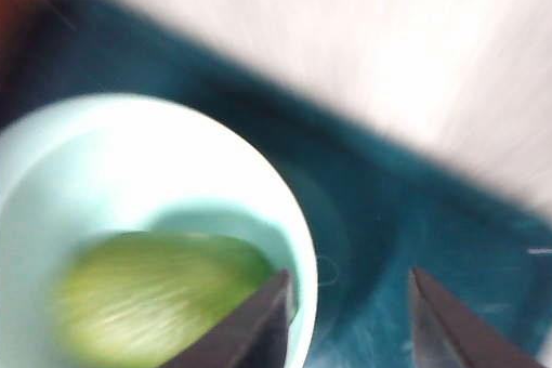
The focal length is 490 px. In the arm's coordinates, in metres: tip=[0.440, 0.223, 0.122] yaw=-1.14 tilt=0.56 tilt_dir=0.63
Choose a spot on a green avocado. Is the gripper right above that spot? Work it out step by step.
Green avocado: pixel (144, 300)
Going straight down, the gripper lands at: (372, 274)
Gap right in the picture ≈ -0.072 m
Gap up in the picture ≈ -0.008 m
Picture right, in the arm's axes = (cos(yaw), sin(yaw)) = (cos(-1.14), sin(-1.14)) = (0.418, -0.909)
Picture up, in the arm's axes = (-sin(yaw), cos(yaw)) = (0.909, 0.418)
Move = gap right × picture right + gap up × picture up = -0.072 × (0.418, -0.909) + (-0.008) × (0.909, 0.418) = (-0.037, 0.062) m
New position = tip + move = (0.440, 0.223) + (-0.037, 0.062) = (0.403, 0.285) m
Length of the move = √((-0.037)² + 0.062²) = 0.072 m
Lined up (within 0.02 m)? 0.072 ≥ 0.02, so no
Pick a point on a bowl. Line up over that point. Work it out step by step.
Bowl: pixel (57, 181)
Going straight down, the gripper lands at: (372, 274)
Gap right in the picture ≈ -0.117 m
Gap up in the picture ≈ 0.034 m
Picture right, in the arm's axes = (cos(yaw), sin(yaw)) = (cos(-1.14), sin(-1.14)) = (0.418, -0.909)
Picture up, in the arm's axes = (-sin(yaw), cos(yaw)) = (0.909, 0.418)
Move = gap right × picture right + gap up × picture up = -0.117 × (0.418, -0.909) + 0.034 × (0.909, 0.418) = (-0.018, 0.121) m
New position = tip + move = (0.440, 0.223) + (-0.018, 0.121) = (0.422, 0.344) m
Length of the move = √((-0.018)² + 0.121²) = 0.122 m
Lined up to begin with (within 0.02 m)? 0.122 ≥ 0.02, so no
